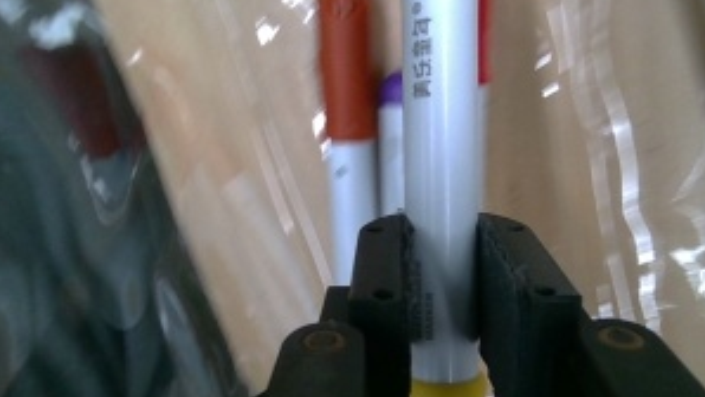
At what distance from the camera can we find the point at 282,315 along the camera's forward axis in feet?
0.630

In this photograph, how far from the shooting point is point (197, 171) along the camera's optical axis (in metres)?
0.185

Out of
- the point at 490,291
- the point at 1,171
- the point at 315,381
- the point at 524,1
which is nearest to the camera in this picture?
the point at 315,381

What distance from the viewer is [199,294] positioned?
0.661 ft

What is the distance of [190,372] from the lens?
0.214 meters

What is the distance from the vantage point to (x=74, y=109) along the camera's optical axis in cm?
19.7

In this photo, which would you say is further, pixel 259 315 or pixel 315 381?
pixel 259 315

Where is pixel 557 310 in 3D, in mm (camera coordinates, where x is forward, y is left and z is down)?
(70, -29, 16)

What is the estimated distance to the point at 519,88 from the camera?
0.151 meters

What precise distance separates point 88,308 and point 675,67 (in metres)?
0.229

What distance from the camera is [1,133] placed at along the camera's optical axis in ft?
0.686

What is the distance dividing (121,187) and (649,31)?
0.186m

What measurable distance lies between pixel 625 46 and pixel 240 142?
123mm

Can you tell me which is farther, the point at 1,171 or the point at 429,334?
the point at 1,171

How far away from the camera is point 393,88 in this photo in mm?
150

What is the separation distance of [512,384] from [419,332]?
27 mm

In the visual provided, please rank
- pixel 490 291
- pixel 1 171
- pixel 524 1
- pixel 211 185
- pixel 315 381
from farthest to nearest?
1. pixel 1 171
2. pixel 211 185
3. pixel 524 1
4. pixel 490 291
5. pixel 315 381

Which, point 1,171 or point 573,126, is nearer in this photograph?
point 573,126

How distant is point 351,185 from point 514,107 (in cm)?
5.5

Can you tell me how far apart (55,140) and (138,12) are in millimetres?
67

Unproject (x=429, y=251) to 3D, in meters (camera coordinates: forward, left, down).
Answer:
(0.101, -0.015, 0.011)

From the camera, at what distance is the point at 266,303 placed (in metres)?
0.192

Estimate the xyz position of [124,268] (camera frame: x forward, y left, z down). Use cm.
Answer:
(21.4, 9.1, 2.8)
